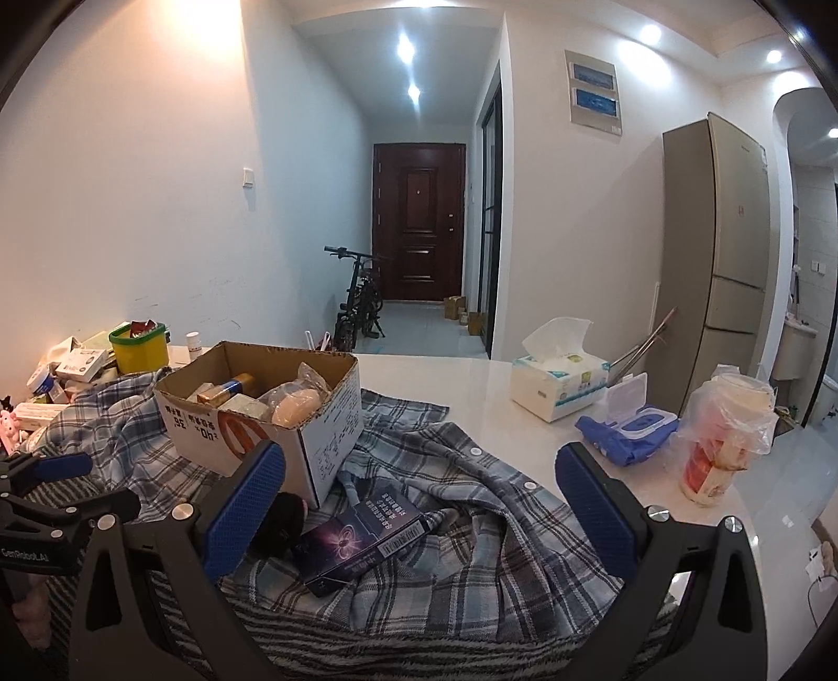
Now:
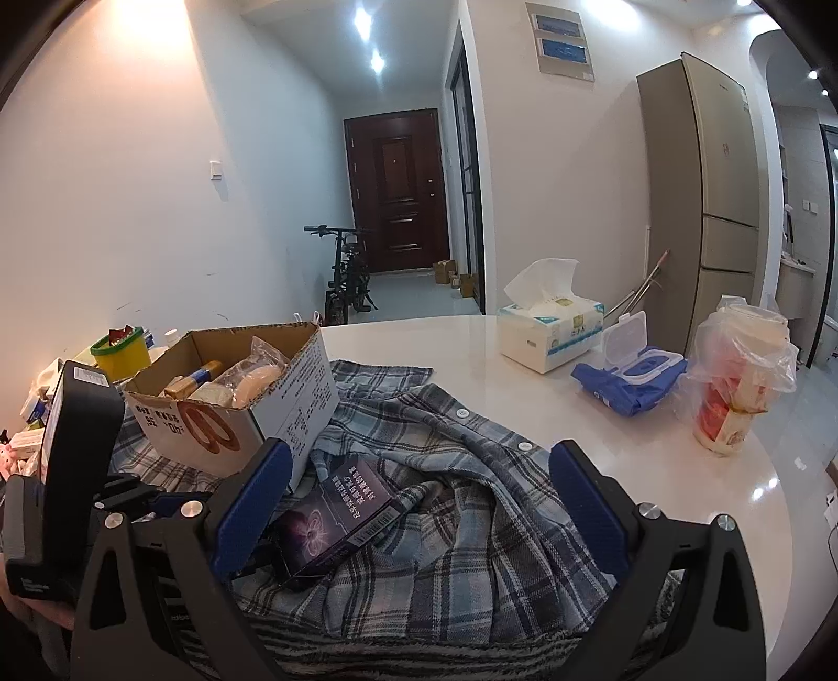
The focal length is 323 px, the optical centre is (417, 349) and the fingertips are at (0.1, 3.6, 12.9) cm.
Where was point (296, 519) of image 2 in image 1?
[329, 530]
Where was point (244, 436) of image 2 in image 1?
[290, 453]
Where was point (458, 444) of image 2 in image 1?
[473, 478]
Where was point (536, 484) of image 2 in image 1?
[538, 518]
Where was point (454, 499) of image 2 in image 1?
[470, 525]
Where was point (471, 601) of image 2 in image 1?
[481, 610]
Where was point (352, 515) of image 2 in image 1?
[385, 527]
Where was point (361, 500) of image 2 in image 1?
[393, 515]
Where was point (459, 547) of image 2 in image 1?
[474, 565]
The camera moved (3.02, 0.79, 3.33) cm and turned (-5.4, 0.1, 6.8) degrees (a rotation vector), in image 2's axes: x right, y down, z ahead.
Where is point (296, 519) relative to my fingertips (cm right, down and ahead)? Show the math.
In image 1: (329, 530)
Lens distortion: too large to triangulate
Depth by eye ≈ 17.6 cm
Right of the camera ≈ -7.8 cm
Down from the camera ≈ 10.8 cm
Offset = (right, down, depth) - fingertips = (-7.8, 10.8, 17.6) - (0.1, 3.6, 12.9) = (-7.9, 7.2, 4.7) cm
Between the fingers? no
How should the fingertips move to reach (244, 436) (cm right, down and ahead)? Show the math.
In image 1: (290, 453)
Lens distortion: too large to triangulate
Depth by eye ≈ 19.9 cm
Right of the camera ≈ -12.2 cm
Down from the camera ≈ 6.1 cm
Offset = (right, down, depth) - fingertips = (-12.2, 6.1, 19.9) - (0.1, 3.6, 12.9) = (-12.3, 2.5, 7.0) cm
Between the fingers? no
